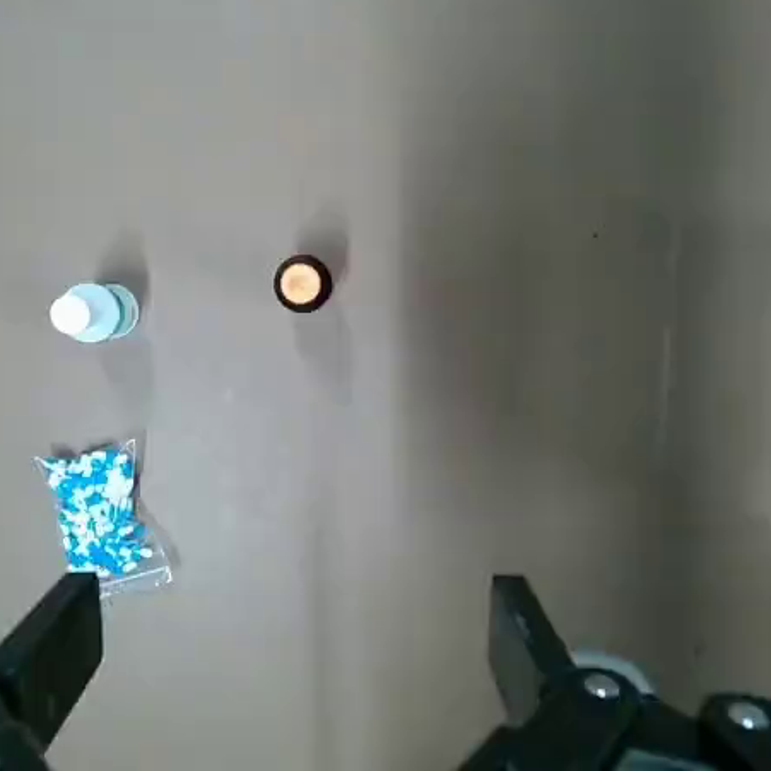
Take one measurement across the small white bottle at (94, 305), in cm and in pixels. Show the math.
True size ≈ 4.4 cm
Edges: (94, 284), (94, 342)
Size in pixels = 342 − 284 = 58 px
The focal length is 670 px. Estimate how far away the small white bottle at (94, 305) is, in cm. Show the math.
Distance from the camera = focal length × true size / size in pixels = 670 × 4.4 / 58 = 50.8 cm
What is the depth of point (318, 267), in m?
0.503
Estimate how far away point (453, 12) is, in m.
0.549
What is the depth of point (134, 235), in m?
0.570
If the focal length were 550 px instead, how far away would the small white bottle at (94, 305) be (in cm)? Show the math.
Distance from the camera = focal length × true size / size in pixels = 550 × 4.4 / 58 = 41.7 cm
